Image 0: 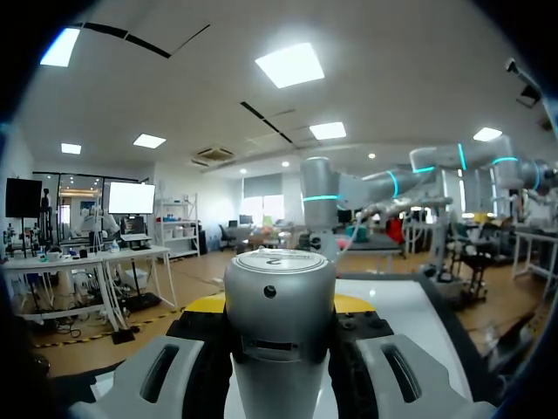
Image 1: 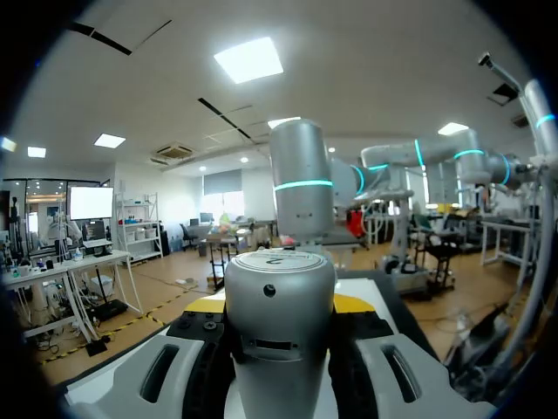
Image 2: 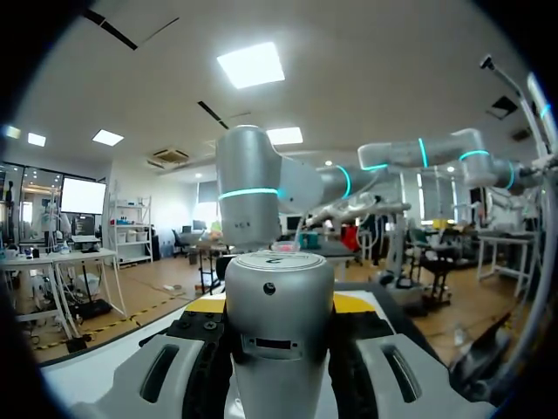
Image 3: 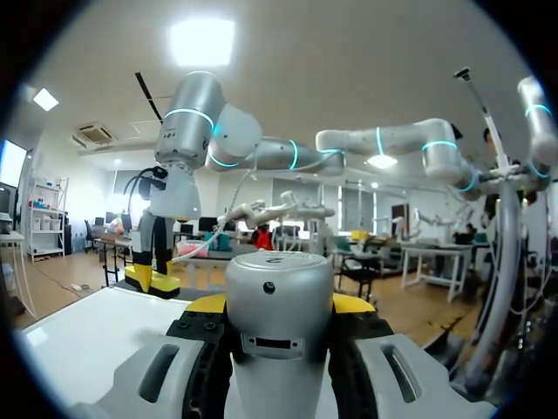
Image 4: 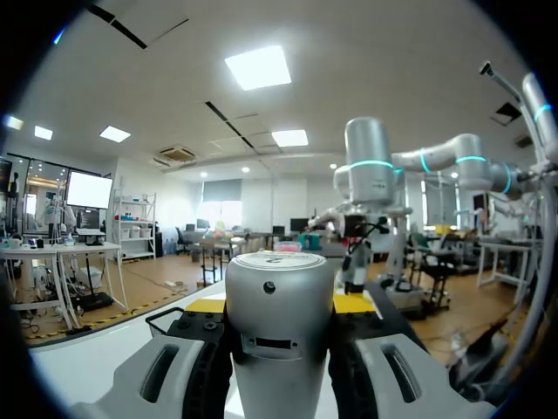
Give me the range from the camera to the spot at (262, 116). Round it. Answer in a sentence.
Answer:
The distance from the camera to the spot at (262, 116) comes out to 2.5m.
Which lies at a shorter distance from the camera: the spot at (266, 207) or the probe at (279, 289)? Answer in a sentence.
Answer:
Of the two, the spot at (266, 207) and the probe at (279, 289), the one nearest the camera is the probe at (279, 289).
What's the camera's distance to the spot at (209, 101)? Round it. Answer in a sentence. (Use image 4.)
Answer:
The camera sees the spot at (209, 101) at a depth of 2.0m.
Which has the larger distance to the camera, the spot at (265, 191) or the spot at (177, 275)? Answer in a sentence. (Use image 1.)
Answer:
Out of the spot at (265, 191) and the spot at (177, 275), the one further from the camera is the spot at (265, 191).
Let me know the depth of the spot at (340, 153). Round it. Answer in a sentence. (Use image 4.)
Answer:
The distance between the lens and the spot at (340, 153) is 3.8m.
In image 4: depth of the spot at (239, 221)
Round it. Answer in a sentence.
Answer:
Looking through the camera, the spot at (239, 221) is about 5.3m away.
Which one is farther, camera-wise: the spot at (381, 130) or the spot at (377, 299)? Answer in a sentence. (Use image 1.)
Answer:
Of the spot at (381, 130) and the spot at (377, 299), the one farther from the camera is the spot at (381, 130).
